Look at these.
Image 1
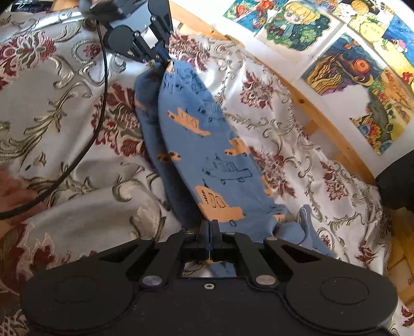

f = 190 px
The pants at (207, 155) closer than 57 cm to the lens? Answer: yes
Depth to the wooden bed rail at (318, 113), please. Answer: 70.8 cm
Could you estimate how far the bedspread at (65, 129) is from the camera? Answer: 15.6 cm
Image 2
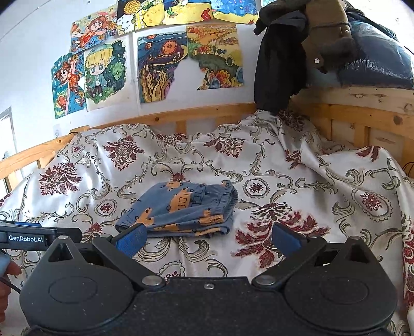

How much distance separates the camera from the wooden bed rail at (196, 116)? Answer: 88.8 cm
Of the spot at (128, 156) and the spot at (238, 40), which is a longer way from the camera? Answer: the spot at (238, 40)
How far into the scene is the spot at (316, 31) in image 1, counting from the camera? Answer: 62.0 cm
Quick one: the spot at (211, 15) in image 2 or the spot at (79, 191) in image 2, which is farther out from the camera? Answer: the spot at (211, 15) in image 2
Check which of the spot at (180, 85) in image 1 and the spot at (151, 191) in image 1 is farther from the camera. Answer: the spot at (180, 85) in image 1
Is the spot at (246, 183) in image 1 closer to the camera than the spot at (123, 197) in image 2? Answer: yes
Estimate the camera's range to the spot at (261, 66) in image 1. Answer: 64.3 cm
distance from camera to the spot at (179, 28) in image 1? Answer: 54.2 cm
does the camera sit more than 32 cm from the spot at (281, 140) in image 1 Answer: yes
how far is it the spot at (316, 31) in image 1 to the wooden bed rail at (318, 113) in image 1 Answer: 44.1 cm
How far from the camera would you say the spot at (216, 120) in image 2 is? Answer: 90.3 cm
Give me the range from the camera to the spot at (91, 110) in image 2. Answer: 86.5 cm
